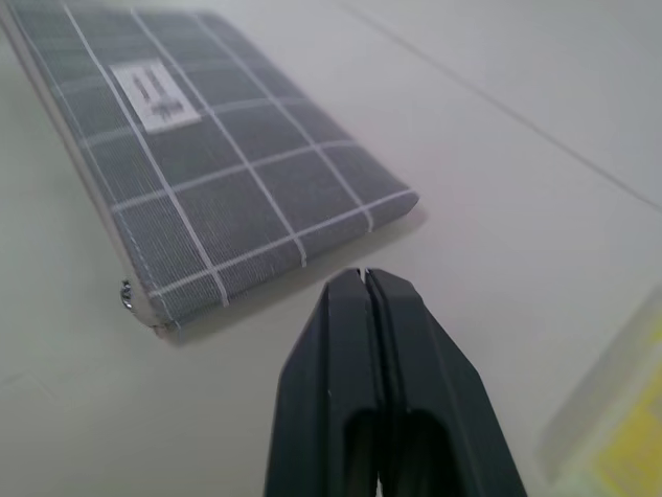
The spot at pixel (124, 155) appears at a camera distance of 16.5 centimeters.
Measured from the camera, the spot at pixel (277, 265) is 15.3 centimeters away.
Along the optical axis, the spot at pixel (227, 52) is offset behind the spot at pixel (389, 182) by 4.4 centimeters.
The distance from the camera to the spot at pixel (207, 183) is 16.4 centimeters.
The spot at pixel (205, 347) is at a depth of 14.0 centimeters.
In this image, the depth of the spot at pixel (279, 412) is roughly 6.1 centimeters.
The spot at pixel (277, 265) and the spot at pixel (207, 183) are 4.5 centimeters apart.
